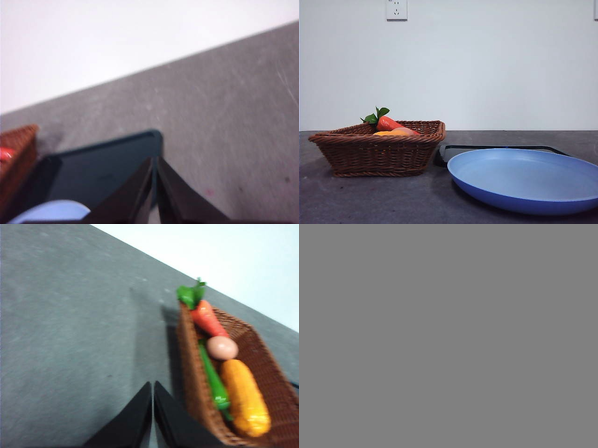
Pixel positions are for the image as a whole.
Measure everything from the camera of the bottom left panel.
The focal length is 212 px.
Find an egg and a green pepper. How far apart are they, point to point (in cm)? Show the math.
Egg: at (222, 348), depth ≈ 37.3 cm
Green pepper: at (212, 376), depth ≈ 30.2 cm
Offset across the image ≈ 5.2 cm
Depth offset = 37.3 - 30.2 = 7.1 cm
Straight-line distance = sqrt(offset across the image^2 + depth offset^2) = sqrt(5.2^2 + 7.1^2) = 8.8 cm
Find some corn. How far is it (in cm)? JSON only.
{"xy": [245, 397], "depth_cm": 28.1}
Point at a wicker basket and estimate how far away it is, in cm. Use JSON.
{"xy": [273, 363], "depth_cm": 38.3}
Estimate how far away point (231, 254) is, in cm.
71.8
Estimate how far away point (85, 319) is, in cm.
32.9
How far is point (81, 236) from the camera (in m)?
0.561
